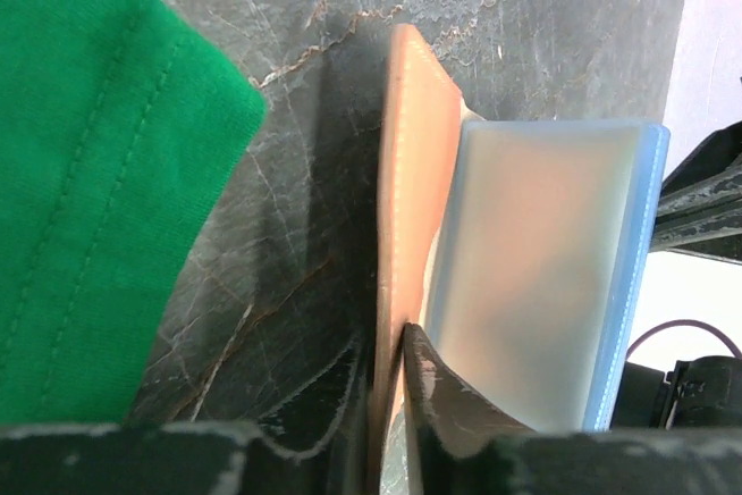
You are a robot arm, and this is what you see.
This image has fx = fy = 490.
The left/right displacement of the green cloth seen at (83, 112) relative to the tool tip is 4.1 centimeters left.
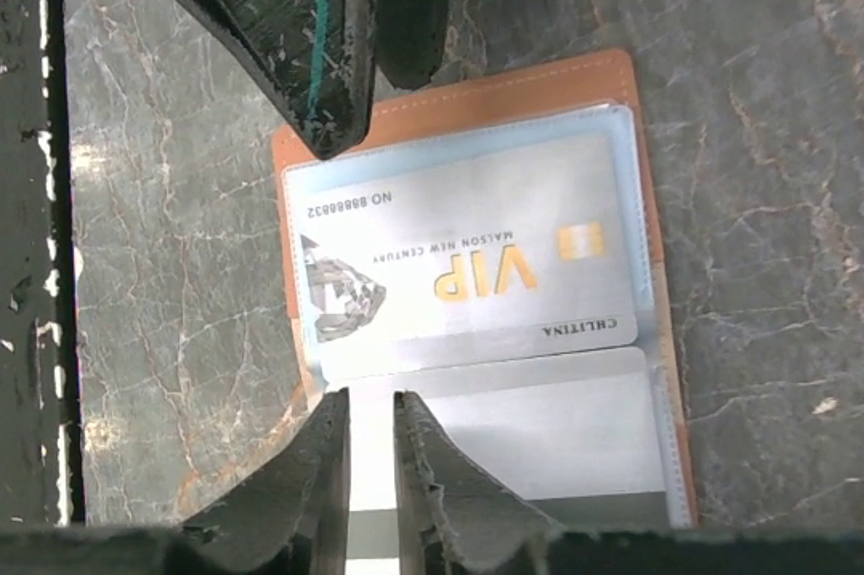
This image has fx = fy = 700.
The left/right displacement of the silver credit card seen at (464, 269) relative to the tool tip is 2.4 centimeters right.
